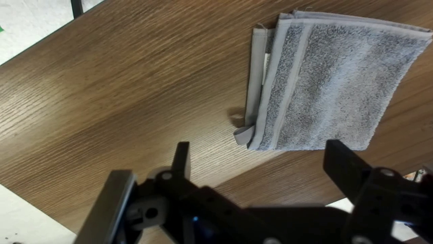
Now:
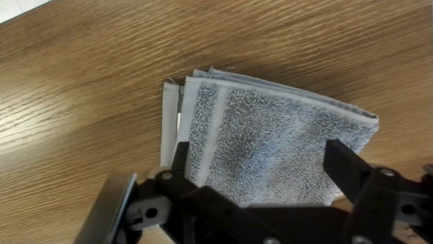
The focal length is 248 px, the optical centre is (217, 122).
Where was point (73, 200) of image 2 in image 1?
[174, 141]
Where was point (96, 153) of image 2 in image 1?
[193, 99]
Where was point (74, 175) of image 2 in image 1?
[175, 121]
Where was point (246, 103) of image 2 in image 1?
[328, 35]
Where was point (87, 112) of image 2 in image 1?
[187, 64]
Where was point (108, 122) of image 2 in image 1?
[204, 70]
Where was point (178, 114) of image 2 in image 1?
[265, 54]
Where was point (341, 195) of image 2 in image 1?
[390, 103]
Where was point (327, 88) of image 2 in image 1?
[385, 14]
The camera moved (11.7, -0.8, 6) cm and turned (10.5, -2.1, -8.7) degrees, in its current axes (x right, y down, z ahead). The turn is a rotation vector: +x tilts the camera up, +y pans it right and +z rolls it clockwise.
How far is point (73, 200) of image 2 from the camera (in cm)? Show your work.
In image 1: (174, 141)
Lens distortion: small
With the camera's turn undone = (174, 141) rotated by (-10.5, 2.1, 8.7) degrees = (176, 181)
Disparity in x = 176 − 73 = 103 px
Pixels from centre = 176 − 217 = -41 px
Depth = (focal length × move right − pixels from centre × move ahead) ÷ disparity = (248 × 11.7 − (-41) × 6) ÷ 103 = (2901.6 − (-246)) ÷ 103 = 3147.6 ÷ 103 = 30.6 cm
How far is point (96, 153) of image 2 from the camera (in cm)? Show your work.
In image 1: (193, 99)
Lens distortion: small
With the camera's turn undone = (193, 99) rotated by (-10.5, 2.1, 8.7) degrees = (202, 142)
Disparity in x = 202 − 96 = 106 px
Pixels from centre = 202 − 217 = -15 px
Depth = (focal length × move right − pixels from centre × move ahead) ÷ disparity = (248 × 11.7 − (-15) × 6) ÷ 106 = (2901.6 − (-90)) ÷ 106 = 2991.6 ÷ 106 = 28.2 cm
